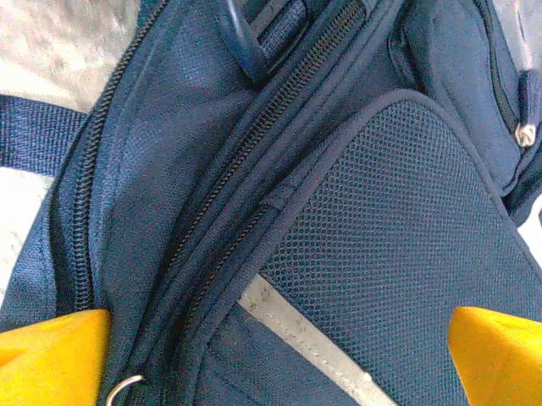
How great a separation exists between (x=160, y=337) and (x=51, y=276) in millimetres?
35

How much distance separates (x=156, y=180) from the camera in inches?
3.76

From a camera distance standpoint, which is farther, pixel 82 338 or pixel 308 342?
pixel 308 342

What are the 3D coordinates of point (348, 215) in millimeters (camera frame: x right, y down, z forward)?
(25, 4, 115)

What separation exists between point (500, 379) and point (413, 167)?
7.7 cm

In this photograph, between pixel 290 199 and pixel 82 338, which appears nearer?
pixel 82 338

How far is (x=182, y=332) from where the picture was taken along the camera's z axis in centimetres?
10.0

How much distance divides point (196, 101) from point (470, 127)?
5.17 inches

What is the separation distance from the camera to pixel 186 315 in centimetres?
10.1

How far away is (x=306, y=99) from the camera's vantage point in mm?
112

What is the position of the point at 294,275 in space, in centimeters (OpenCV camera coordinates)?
(0.6, 2.3, 10.7)

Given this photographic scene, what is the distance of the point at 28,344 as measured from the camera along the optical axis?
0.233 feet

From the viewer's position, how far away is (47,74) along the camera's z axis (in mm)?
113

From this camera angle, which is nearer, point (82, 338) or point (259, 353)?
point (82, 338)

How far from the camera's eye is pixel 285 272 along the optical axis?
0.342 ft

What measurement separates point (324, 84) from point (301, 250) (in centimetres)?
5.7

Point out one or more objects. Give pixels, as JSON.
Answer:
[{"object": "mesh side pocket", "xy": [397, 228]}]

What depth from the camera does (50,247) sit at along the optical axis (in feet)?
0.297
